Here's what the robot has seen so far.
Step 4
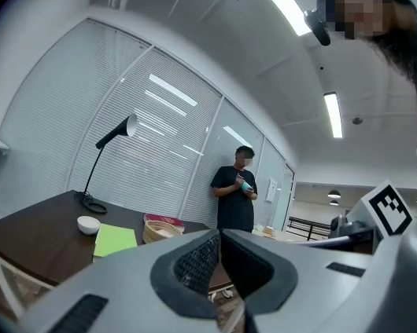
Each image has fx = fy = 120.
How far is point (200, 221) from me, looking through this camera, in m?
1.30m
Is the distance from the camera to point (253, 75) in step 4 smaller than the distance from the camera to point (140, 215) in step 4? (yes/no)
no
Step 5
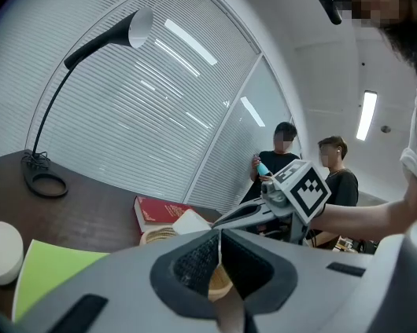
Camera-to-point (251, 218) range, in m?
0.16m
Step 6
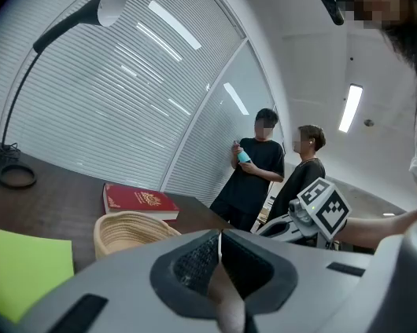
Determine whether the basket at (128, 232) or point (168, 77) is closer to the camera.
the basket at (128, 232)
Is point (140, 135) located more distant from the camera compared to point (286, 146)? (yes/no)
no
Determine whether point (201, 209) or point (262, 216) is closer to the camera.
point (201, 209)
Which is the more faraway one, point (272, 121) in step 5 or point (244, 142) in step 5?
point (272, 121) in step 5
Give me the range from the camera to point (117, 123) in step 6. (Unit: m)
0.53m
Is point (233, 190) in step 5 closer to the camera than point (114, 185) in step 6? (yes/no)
no
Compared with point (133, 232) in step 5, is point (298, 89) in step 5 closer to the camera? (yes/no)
no
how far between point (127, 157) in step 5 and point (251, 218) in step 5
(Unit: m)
0.68m
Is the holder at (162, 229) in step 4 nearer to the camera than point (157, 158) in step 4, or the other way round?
the holder at (162, 229) in step 4
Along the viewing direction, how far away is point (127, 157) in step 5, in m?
0.59m
